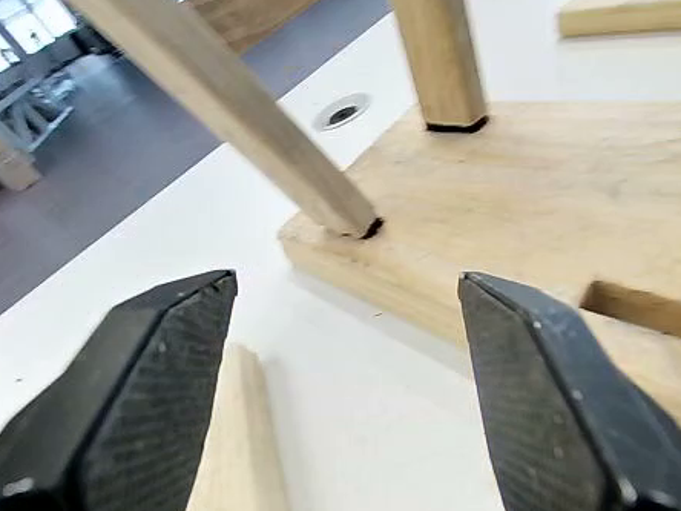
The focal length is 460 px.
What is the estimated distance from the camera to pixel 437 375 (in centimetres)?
18.3

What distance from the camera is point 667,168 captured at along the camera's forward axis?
171mm

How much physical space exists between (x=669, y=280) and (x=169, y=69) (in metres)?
0.175

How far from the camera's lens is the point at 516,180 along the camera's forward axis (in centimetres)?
20.5

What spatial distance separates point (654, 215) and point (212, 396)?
0.509 feet

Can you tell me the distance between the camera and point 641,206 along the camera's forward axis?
16.3cm

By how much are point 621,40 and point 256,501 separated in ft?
1.130

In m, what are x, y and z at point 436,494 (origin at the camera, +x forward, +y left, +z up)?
(0.150, -0.032, -0.079)

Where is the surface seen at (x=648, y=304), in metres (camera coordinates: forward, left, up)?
(0.139, -0.095, -0.015)

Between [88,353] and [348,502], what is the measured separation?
12.7cm

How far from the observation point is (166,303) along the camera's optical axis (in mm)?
77

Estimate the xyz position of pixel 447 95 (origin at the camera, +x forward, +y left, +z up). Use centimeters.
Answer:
(24.9, -5.7, 8.6)

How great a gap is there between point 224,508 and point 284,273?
5.68 inches

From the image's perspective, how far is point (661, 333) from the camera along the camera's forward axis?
0.128 meters

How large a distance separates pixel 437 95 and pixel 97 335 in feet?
0.746

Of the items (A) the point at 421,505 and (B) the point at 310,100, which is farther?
(B) the point at 310,100

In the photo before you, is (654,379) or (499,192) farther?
(499,192)

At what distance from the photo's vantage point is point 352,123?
396 millimetres

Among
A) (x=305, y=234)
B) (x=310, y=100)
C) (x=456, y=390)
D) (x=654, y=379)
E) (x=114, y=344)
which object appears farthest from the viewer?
(x=310, y=100)

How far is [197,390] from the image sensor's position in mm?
81

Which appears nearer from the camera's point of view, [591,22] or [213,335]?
[213,335]

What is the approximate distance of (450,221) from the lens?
20.5cm

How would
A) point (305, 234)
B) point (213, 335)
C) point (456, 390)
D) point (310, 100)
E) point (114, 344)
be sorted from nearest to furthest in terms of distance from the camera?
point (114, 344) < point (213, 335) < point (456, 390) < point (305, 234) < point (310, 100)
